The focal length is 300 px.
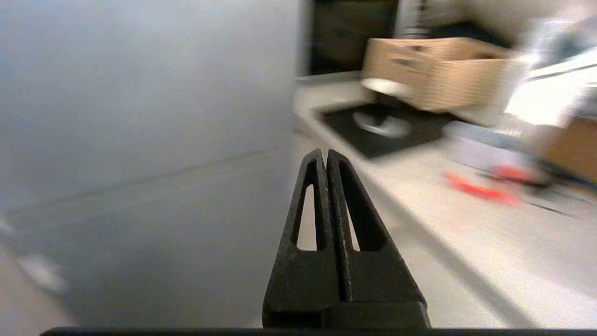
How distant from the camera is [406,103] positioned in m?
0.884

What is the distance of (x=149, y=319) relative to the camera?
2.844ft

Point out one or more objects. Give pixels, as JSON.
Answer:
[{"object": "desk", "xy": [467, 219]}]
